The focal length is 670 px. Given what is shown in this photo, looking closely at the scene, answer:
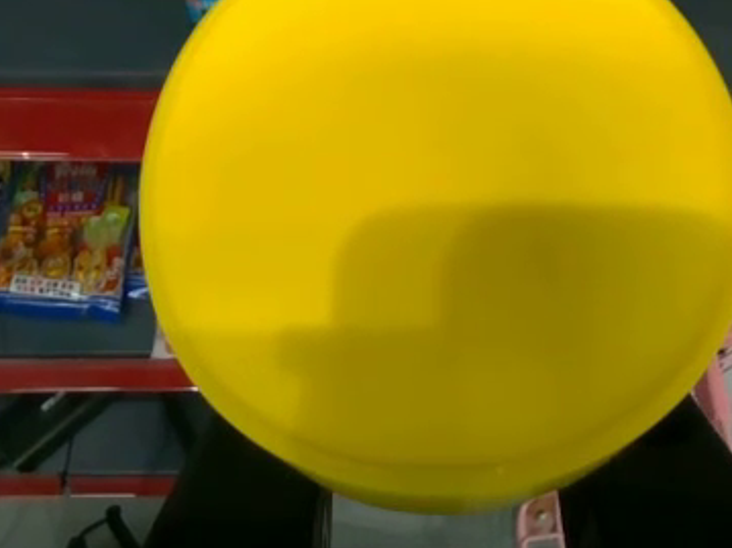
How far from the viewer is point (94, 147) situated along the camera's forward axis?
37.8 centimetres

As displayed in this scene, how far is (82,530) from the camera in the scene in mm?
1102

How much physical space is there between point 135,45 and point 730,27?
0.356 m

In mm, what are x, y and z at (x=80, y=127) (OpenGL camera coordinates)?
(-155, 80, -371)

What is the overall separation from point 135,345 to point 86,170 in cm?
22.3

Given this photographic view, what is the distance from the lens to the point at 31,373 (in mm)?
748

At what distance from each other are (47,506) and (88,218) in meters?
0.589

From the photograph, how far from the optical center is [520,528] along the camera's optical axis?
104.9cm

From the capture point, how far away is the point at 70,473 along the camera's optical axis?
1080 mm

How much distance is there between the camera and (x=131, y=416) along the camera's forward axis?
1.111 m

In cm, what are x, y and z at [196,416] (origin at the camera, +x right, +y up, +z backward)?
(-27.5, -23.6, -111.7)

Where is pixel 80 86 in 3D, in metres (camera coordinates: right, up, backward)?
(-0.152, 0.100, -0.364)

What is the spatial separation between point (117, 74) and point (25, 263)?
1.511 ft

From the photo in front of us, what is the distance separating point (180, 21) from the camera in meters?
0.389

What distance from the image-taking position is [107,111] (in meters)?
0.365

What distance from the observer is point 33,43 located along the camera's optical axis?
0.375 m
